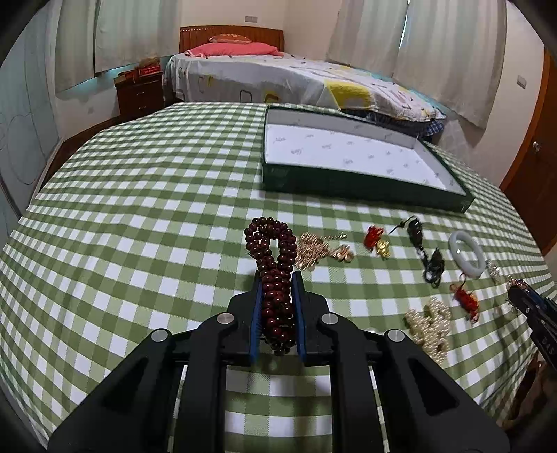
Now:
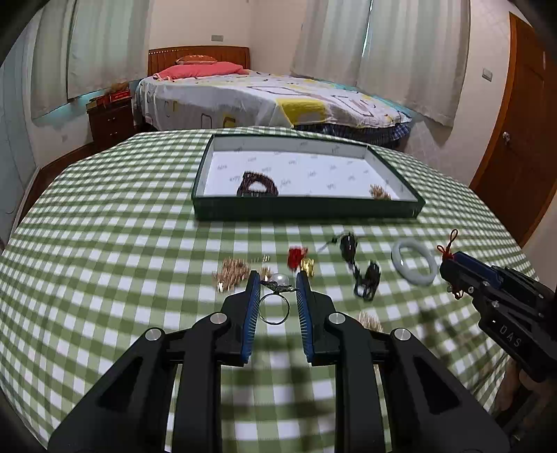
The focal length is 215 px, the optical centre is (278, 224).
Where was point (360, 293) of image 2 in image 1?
[429, 279]
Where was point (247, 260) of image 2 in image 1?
[324, 236]
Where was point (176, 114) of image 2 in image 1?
[211, 89]
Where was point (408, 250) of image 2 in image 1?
[461, 242]
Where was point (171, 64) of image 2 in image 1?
[204, 42]
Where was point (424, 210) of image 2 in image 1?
[470, 206]
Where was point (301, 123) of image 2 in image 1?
[346, 107]
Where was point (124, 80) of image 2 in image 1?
[154, 55]
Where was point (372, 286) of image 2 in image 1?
[438, 272]
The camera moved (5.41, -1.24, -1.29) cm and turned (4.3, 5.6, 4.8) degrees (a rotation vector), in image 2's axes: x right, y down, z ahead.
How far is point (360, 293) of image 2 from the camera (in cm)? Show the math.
Same point in image 1: (429, 279)
Lens distortion: too large to triangulate
Depth by eye ≈ 18.7 cm
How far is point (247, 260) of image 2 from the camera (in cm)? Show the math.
Same point in image 1: (324, 236)
Lens distortion: small
Without the rotation = (324, 236) rotated by (-4.3, -5.6, -4.8) degrees = (304, 249)
Parallax in x = 304 − 247 = 57 px
Pixels from centre = 304 − 278 = 26 px
Depth = (focal length × move right − pixels from centre × move ahead) / parallax = (215 × 5.41 − 26 × (-1.29)) / 57 = (1163.15 − (-33.54)) / 57 = 1196.69 / 57 = 21.0 cm
